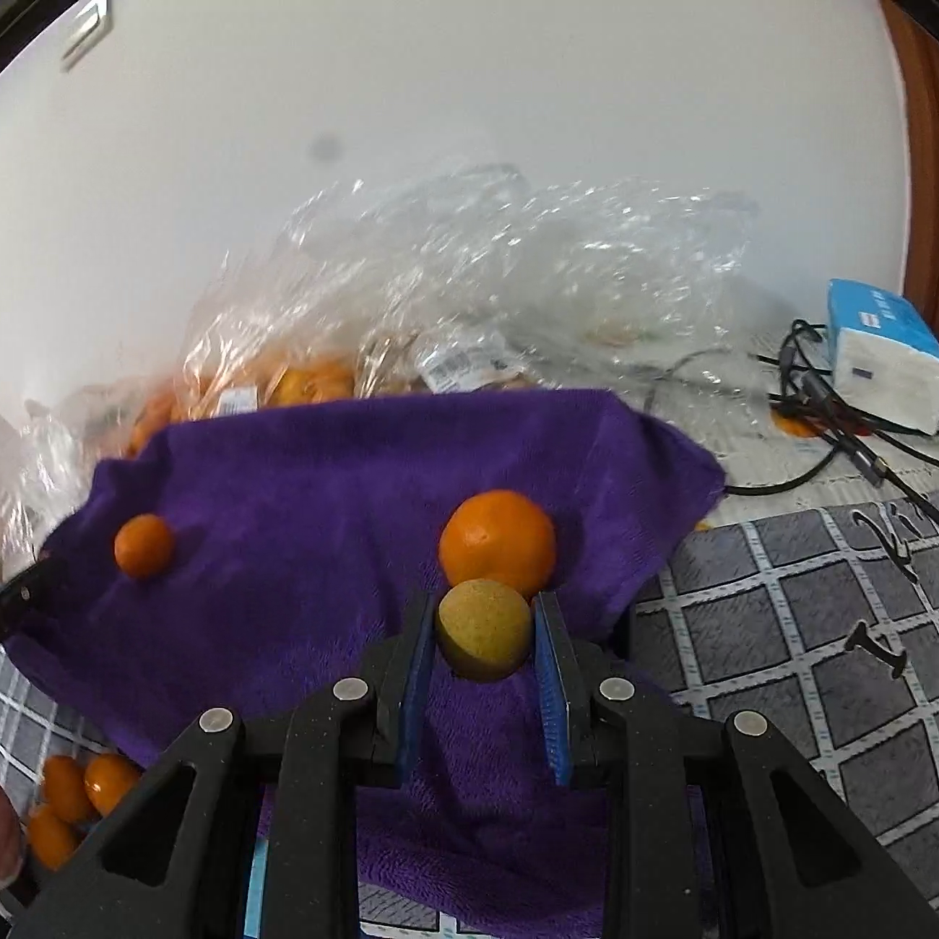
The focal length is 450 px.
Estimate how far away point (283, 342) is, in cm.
31.4
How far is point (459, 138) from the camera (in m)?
0.259
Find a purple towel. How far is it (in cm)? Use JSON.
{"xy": [329, 476], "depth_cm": 24.7}
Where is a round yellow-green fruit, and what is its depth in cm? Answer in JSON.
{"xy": [484, 630], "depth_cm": 10.4}
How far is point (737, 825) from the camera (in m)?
0.045
